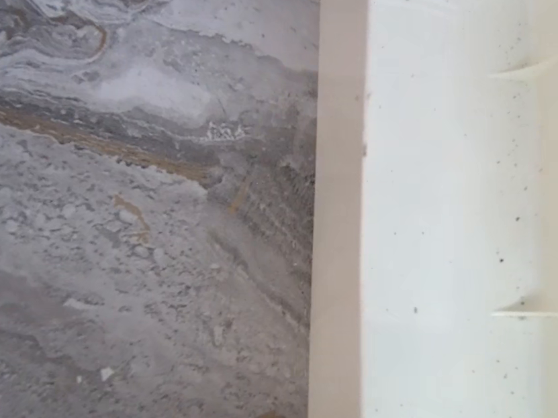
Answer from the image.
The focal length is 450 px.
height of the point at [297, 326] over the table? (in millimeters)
It's 0 mm up.

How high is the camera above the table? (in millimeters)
The camera is at 150 mm.

